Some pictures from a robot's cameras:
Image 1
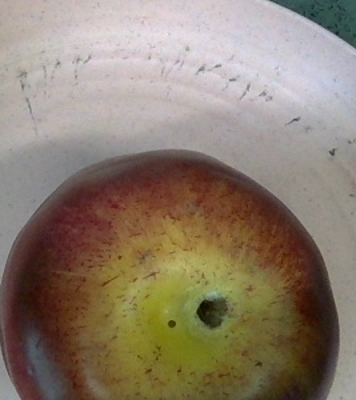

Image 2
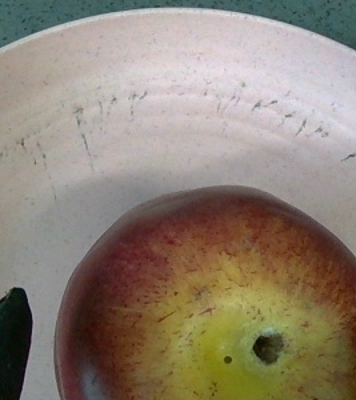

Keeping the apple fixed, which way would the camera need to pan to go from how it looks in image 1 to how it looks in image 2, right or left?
Left

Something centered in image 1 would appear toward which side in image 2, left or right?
Right

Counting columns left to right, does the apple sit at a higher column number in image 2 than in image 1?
Yes

